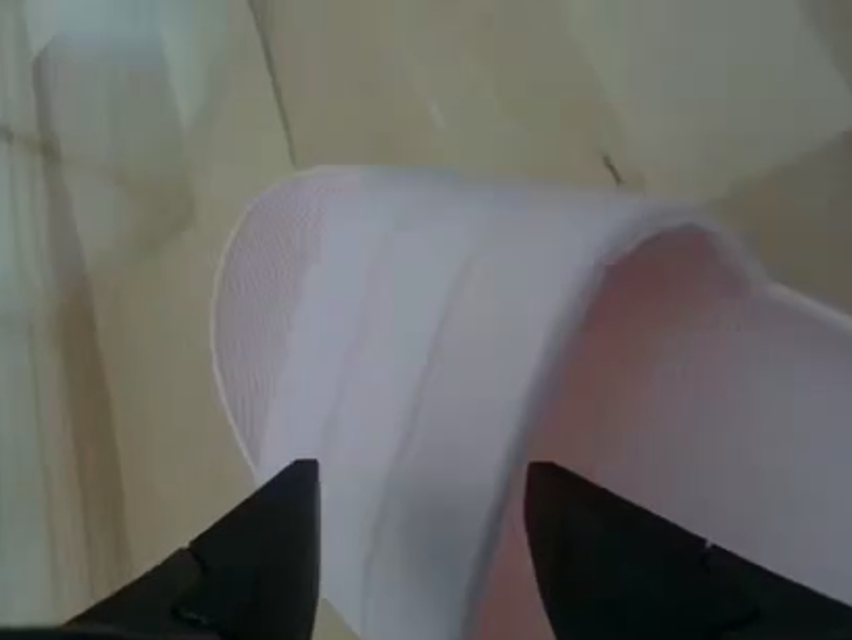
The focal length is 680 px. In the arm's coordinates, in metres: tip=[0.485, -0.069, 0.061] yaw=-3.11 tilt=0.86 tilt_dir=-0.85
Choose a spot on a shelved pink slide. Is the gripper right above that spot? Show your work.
Shelved pink slide: at (473, 328)
Spot straight below the gripper: (427, 496)
Error right in the picture ≈ 0.012 m
Error up in the picture ≈ 0.025 m
Picture right, in the arm's axes = (cos(yaw), sin(yaw)) = (cos(-3.11), sin(-3.11)) = (-1.000, -0.032)
Picture up, in the arm's axes = (-sin(yaw), cos(yaw)) = (0.032, -1.000)
Move = error right × picture right + error up × picture up = 0.012 × (-1.000, -0.032) + 0.025 × (0.032, -1.000) = (-0.011, -0.025) m
Target = tip + move = (0.485, -0.069) + (-0.011, -0.025) = (0.474, -0.094) m
Distance to move = √((-0.011)² + (-0.025)²) = 0.027 m
Lined up (within 0.02 m)? 0.027 ≥ 0.02, so no
